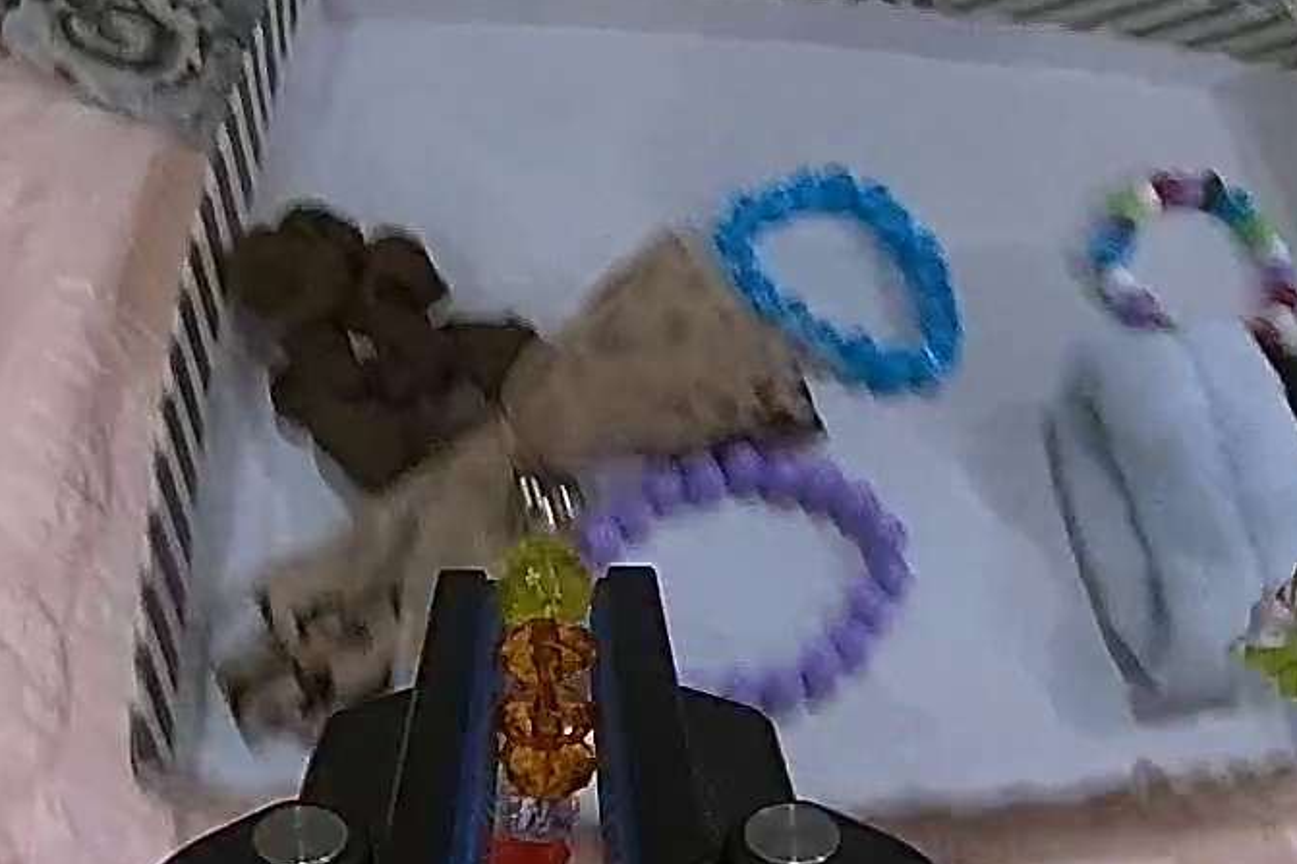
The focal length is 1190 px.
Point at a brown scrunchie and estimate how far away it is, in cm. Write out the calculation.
Location: (381, 383)
Opposite edges: (281, 422), (427, 253)
Size in pixels = sqrt((427 - 281)^2 + (422 - 253)^2) = 223 px
Real size: about 4.8 cm
Depth = focal length * real size / size in pixels = 1190 * 4.8 / 223 = 25.6 cm
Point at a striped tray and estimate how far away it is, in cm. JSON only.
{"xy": [178, 723], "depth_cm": 19.6}
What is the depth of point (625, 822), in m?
0.083
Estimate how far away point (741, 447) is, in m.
0.254
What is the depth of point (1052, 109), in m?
0.324
